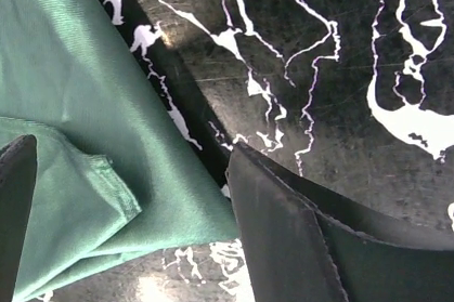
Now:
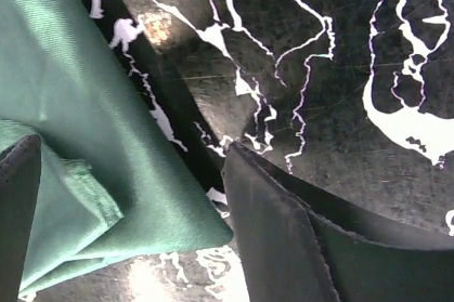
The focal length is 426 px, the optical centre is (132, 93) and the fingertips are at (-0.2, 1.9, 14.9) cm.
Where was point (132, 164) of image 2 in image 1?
[150, 160]
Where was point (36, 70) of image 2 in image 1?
[60, 74]
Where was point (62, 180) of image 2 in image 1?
[84, 175]
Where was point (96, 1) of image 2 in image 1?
[118, 9]
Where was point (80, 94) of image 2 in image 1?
[102, 95]
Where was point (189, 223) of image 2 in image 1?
[204, 216]
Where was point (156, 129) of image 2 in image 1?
[173, 128]
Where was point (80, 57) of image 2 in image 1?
[103, 61]
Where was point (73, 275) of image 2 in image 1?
[90, 272]
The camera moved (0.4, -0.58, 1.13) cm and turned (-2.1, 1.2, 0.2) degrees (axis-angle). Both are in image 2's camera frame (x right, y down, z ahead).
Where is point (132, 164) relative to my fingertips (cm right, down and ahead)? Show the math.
Same point in image 1: (150, 160)
Lens distortion: small
With the camera's turn undone = (150, 160) rotated by (2.1, -1.2, -0.2) degrees = (141, 144)
Disparity in y = 144 - 164 = -20 px
Pixels from centre = 144 - 93 = 51 px
Depth = (focal length × move down - pixels from centre × move ahead) / disparity = (426 × (-0.58) - 51 × 1.13) / (-20) = (-247.08 - 57.63) / (-20) = -304.71 / (-20) = 15.2 cm
Right of the camera = (x - centre x) × depth / focal length = (132 - 132) × 15.2 / 426 = 0.0 cm
Down from the camera = (y - centre y) × depth / focal length = (164 - 93) × 15.2 / 426 = 2.5 cm
Offset = (right, down, depth) - fingertips = (0.0, 2.5, 15.2) - (-0.2, 1.9, 14.9) = (0.2, 0.6, 0.3) cm
Between the fingers? yes
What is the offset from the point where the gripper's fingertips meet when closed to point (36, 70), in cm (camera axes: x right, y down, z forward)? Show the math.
Same point in image 1: (60, 74)
Lens distortion: small
With the camera's turn undone = (60, 74) rotated by (2.1, -1.2, -0.2) degrees = (51, 58)
Disparity in x = 51 - 36 = 15 px
Pixels from centre = 51 - 132 = -81 px
Depth = (focal length × move right - pixels from centre × move ahead) / disparity = (426 × 0.4 - (-81) × 1.13) / 15 = (170.4 - (-91.53)) / 15 = 261.93 / 15 = 17.5 cm
Right of the camera = (x - centre x) × depth / focal length = (36 - 132) × 17.5 / 426 = -3.9 cm
Down from the camera = (y - centre y) × depth / focal length = (70 - 93) × 17.5 / 426 = -0.9 cm
Offset = (right, down, depth) - fingertips = (-3.9, -0.9, 17.5) - (-0.2, 1.9, 14.9) = (-3.7, -2.8, 2.6) cm
Between the fingers? no
